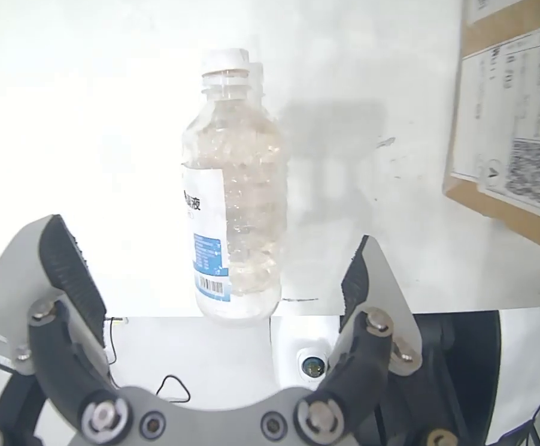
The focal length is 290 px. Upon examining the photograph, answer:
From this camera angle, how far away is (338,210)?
240 millimetres

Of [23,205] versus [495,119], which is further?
[23,205]

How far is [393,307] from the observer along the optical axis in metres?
0.100

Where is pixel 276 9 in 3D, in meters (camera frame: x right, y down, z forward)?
(0.005, -0.143, 0.190)

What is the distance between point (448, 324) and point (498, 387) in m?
0.156

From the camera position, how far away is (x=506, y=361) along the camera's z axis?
0.613 m

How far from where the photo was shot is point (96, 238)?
10.11 inches

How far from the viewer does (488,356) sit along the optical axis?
0.615 metres

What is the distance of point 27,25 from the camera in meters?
0.188

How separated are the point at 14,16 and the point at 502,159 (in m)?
0.352

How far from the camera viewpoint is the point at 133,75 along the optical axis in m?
0.203

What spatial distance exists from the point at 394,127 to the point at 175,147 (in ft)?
0.536

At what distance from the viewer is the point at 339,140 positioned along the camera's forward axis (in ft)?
0.725

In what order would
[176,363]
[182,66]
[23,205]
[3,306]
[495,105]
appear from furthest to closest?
1. [176,363]
2. [23,205]
3. [182,66]
4. [495,105]
5. [3,306]

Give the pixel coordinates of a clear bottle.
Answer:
[231, 187]

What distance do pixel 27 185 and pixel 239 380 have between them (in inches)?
44.88

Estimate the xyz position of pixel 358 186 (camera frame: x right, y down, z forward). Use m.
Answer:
(0.067, -0.028, 0.233)

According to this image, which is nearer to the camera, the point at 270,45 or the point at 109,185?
the point at 270,45
